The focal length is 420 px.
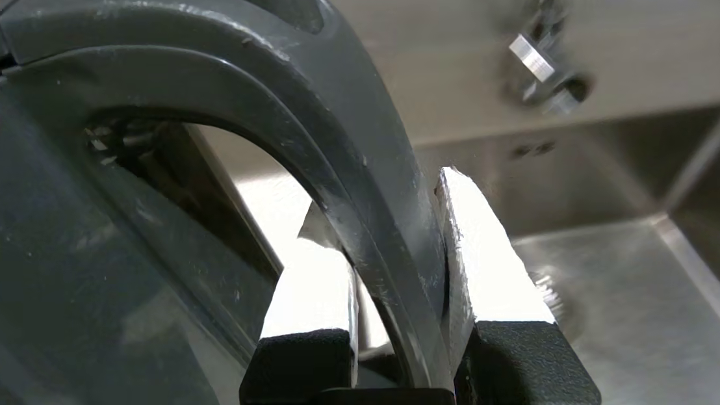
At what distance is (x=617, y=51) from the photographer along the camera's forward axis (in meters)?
0.538

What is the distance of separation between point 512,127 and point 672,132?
215 millimetres

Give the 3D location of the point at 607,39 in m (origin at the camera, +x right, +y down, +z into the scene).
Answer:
(0.308, -0.204, 0.531)

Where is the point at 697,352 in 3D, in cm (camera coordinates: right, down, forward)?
(41.6, 18.5, 51.8)

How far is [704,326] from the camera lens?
537mm

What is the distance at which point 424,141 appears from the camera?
1.616ft

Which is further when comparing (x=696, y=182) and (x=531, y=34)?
(x=696, y=182)

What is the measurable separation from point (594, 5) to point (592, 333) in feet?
1.321

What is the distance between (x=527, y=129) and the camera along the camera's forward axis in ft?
1.636

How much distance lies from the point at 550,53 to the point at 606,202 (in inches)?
11.45

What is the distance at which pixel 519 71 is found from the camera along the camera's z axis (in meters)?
0.477

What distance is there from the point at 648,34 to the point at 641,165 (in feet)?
0.543

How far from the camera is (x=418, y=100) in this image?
527 mm

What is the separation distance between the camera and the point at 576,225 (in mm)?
641

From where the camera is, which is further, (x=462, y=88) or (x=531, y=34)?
(x=462, y=88)

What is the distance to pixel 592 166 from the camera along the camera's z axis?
1.825ft

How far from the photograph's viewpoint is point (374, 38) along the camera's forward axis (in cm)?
49.4

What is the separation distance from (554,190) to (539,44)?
0.722 ft

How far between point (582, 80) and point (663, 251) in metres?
0.344

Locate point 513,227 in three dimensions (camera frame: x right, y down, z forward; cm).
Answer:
(22.5, 3.6, 62.3)
